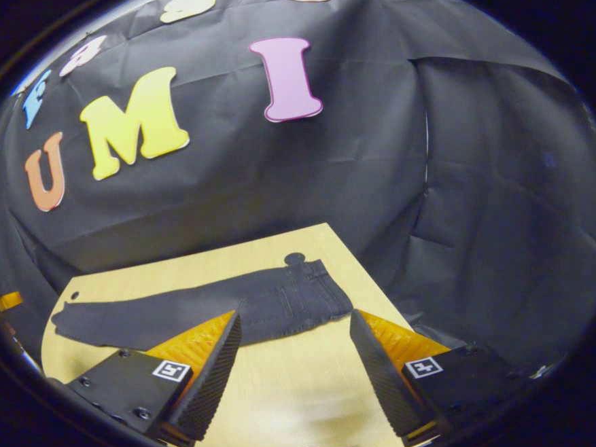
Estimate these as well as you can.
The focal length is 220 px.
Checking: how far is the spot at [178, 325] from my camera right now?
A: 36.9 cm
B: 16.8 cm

A

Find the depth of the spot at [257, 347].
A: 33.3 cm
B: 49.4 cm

A

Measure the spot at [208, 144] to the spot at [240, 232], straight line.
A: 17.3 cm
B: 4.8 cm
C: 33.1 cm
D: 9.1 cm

C

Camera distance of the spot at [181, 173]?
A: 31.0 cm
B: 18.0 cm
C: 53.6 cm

C

